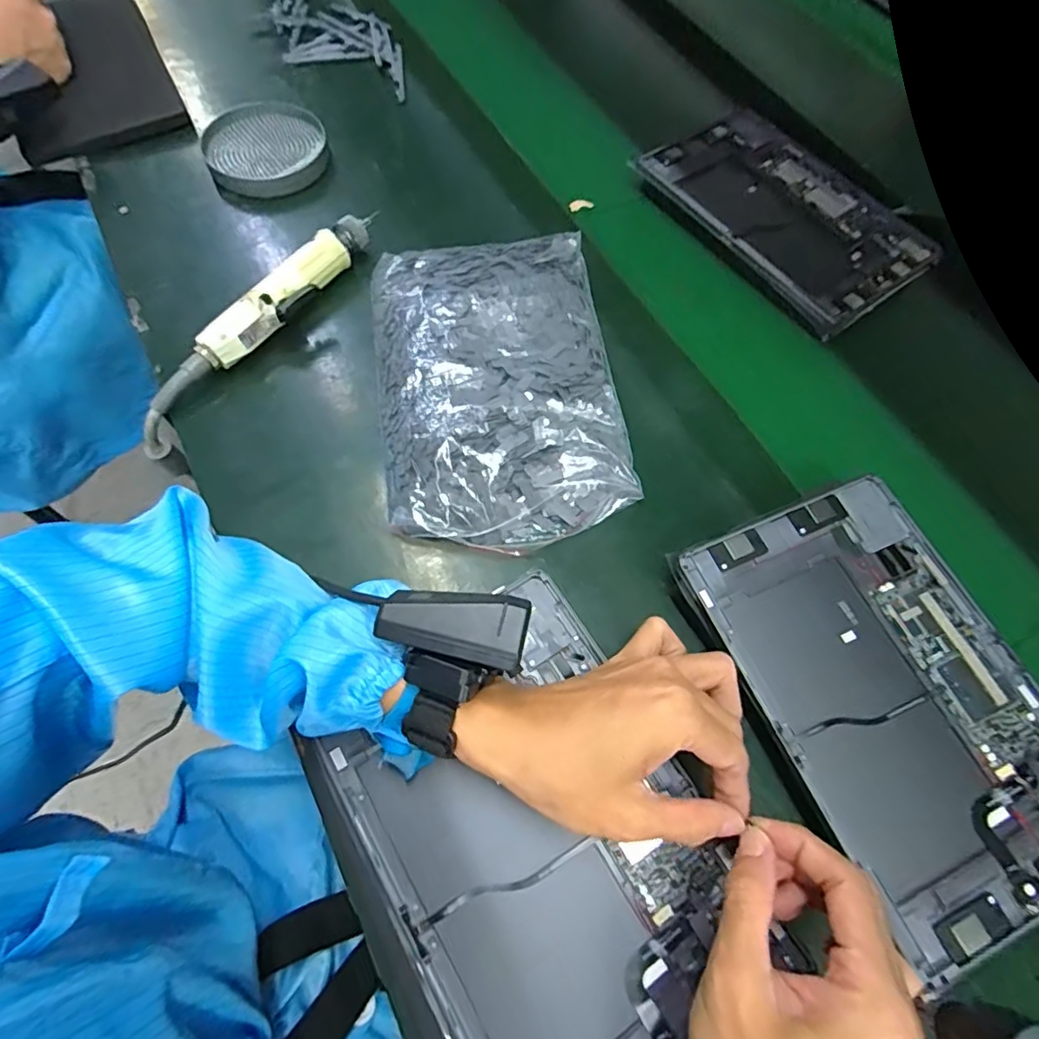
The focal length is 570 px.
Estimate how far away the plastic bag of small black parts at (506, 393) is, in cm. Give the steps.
Edge pixels: (512, 241), (512, 554)
Actual span ≈ 24.4 cm
Span in pixels = 554 - 241 = 313 px
Distance from the camera = focal length * actual span / span in pixels = 570 * 24.4 / 313 = 44.4 cm
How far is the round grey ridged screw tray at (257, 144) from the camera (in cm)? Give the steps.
Edge pixels: (200, 150), (329, 150)
Actual span ≈ 12.5 cm
Span in pixels = 329 - 200 = 129 px
Distance from the camera = focal length * actual span / span in pixels = 570 * 12.5 / 129 = 55.2 cm
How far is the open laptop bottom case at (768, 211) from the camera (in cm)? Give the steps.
Edge pixels: (695, 134), (885, 301)
Actual span ≈ 24.5 cm
Span in pixels = sqrt((885 - 695)^2 + (301 - 134)^2) = 253 px
Distance from the camera = focal length * actual span / span in pixels = 570 * 24.5 / 253 = 55.2 cm
